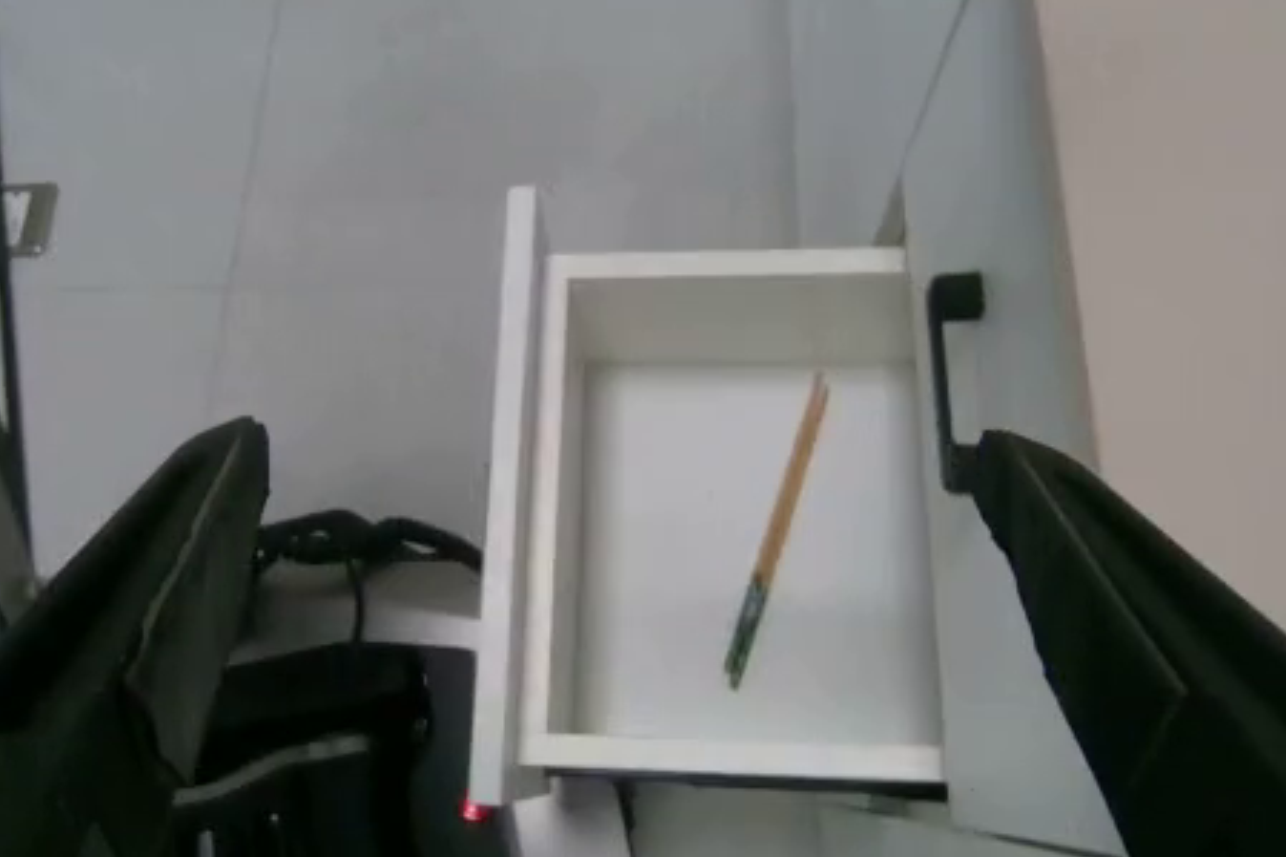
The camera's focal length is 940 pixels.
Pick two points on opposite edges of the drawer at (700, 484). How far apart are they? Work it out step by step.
True size: about 33.1 cm
Edge pixels: (696, 252), (707, 774)
Apparent size = sqrt((707 - 696)^2 + (774 - 252)^2) = 522 px
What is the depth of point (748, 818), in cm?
100.6
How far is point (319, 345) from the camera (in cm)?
128.1
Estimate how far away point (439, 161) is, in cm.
133.2
